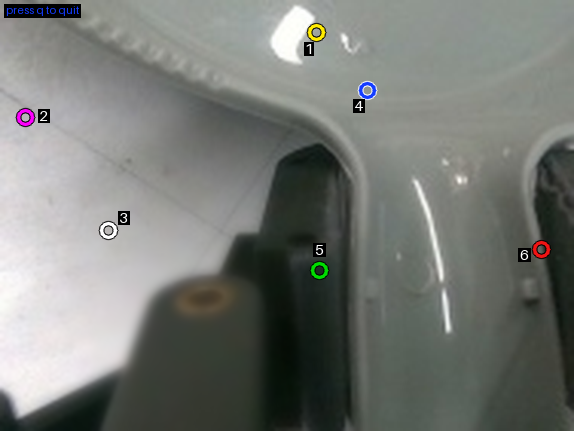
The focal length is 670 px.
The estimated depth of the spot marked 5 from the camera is 8.0 centimetres.
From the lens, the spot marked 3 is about 12.6 centimetres away.
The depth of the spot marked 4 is 13.1 centimetres.
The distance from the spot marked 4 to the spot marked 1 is 1.6 centimetres.
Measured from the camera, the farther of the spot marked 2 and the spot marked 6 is the spot marked 2.
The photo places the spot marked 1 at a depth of 13.5 centimetres.
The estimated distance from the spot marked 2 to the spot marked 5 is 7.4 centimetres.
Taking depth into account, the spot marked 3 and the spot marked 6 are 7.6 centimetres apart.
